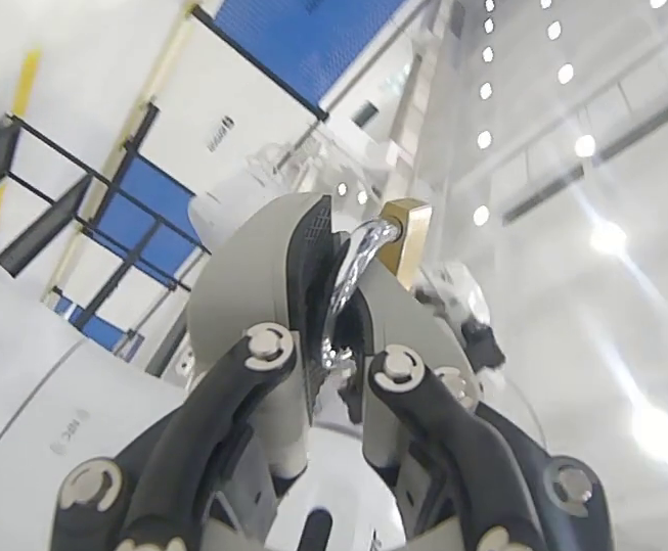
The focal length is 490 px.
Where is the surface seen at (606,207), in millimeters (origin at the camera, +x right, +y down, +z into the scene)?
(4601, -1151, 8061)

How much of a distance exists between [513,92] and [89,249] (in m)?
8.404

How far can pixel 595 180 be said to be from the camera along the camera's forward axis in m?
8.252

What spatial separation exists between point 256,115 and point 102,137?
122.4 cm

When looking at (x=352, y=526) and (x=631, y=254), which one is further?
(x=631, y=254)

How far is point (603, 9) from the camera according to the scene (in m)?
8.808

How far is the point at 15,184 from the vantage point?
2.712m

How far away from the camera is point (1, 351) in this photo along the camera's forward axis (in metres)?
0.412

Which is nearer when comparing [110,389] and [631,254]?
[110,389]

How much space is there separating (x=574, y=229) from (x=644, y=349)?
7.344 ft

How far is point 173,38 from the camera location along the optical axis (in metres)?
3.625

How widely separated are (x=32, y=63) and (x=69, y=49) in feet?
0.927

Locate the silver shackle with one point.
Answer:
(355,267)

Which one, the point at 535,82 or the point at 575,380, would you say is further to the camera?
the point at 535,82

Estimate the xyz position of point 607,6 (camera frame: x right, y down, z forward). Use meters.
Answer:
(5.219, -5.126, 8.777)

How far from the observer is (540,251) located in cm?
860.3

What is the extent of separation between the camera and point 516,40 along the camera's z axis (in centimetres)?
990.0

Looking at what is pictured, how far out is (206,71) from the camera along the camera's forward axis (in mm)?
3807
